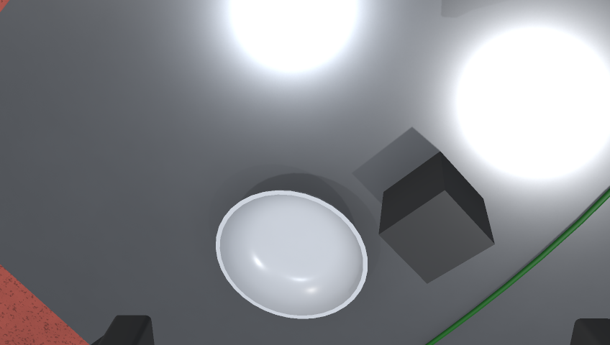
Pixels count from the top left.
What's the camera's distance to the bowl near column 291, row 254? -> ~35.8 cm
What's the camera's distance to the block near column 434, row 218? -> ~27.0 cm
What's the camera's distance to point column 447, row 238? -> ~27.4 cm
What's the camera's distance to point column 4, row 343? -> ~47.7 cm
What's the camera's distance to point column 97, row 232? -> ~39.0 cm
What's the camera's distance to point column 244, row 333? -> ~40.9 cm
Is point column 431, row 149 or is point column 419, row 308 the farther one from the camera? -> point column 419, row 308
